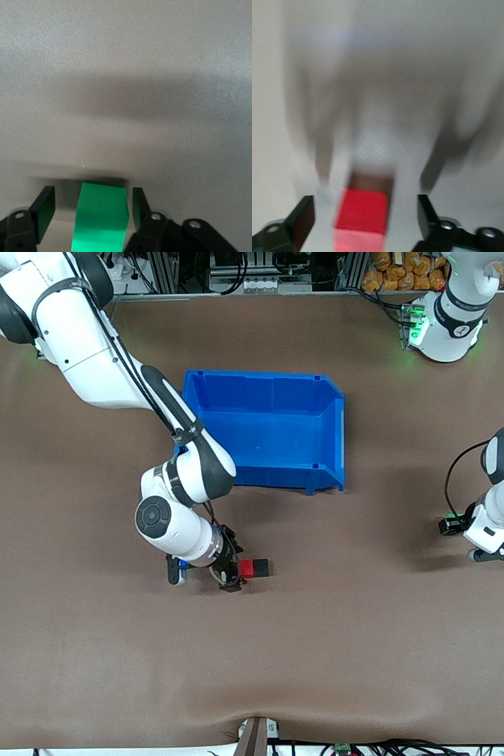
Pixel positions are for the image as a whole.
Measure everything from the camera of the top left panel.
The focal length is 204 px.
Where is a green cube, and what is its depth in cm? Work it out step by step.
Location: (100, 215)
Edges: (75, 216), (128, 223)
Span in pixels = √((128 − 75)² + (223 − 216)²) = 53 px
Real span ≈ 3.4 cm
Depth = focal length × real span ÷ span in pixels = 204 × 3.4 ÷ 53 = 13.1 cm
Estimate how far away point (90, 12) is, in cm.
12.8
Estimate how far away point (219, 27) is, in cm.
12.8
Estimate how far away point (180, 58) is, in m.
0.134
